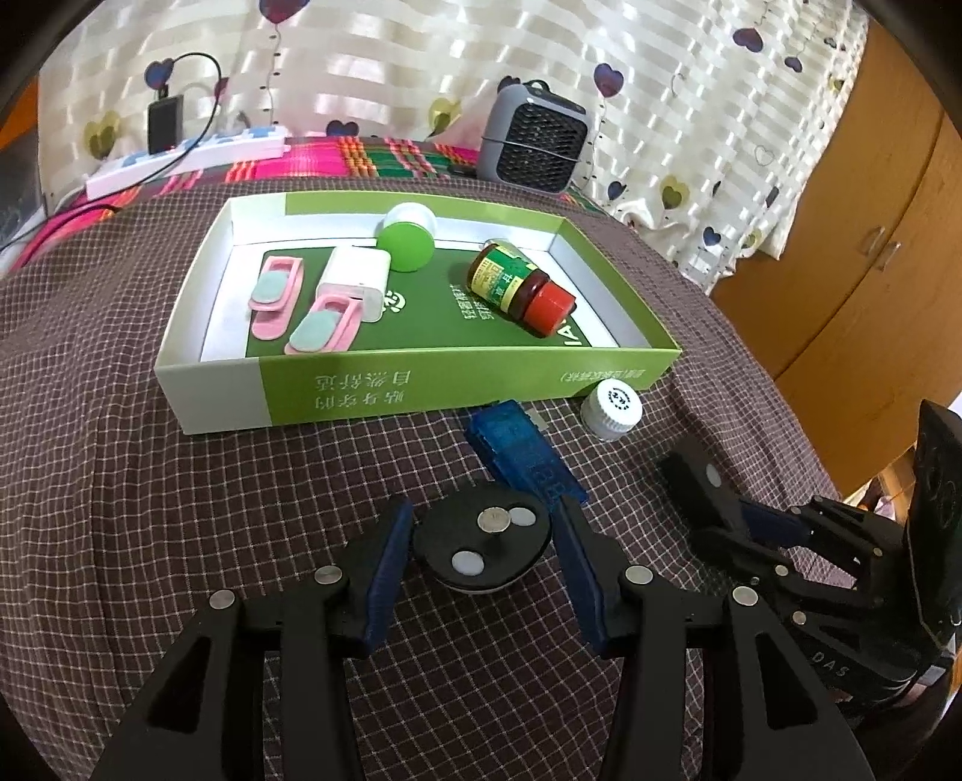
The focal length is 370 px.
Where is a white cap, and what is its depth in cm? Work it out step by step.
Location: (610, 408)
Endpoints: (591, 390), (631, 430)
Size in pixels = sqrt((631 - 591)^2 + (430 - 390)^2) = 57 px
Real size ≈ 2.6 cm
Depth = focal length * real size / size in pixels = 370 * 2.6 / 57 = 16.9 cm
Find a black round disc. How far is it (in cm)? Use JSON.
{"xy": [481, 543], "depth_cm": 10.8}
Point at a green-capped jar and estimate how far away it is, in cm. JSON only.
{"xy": [406, 240], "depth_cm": 18.3}
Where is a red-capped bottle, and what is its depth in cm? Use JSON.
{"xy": [516, 288], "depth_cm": 18.3}
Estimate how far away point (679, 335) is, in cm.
27.5
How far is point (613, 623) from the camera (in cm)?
6.6
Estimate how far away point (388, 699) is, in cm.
8.2
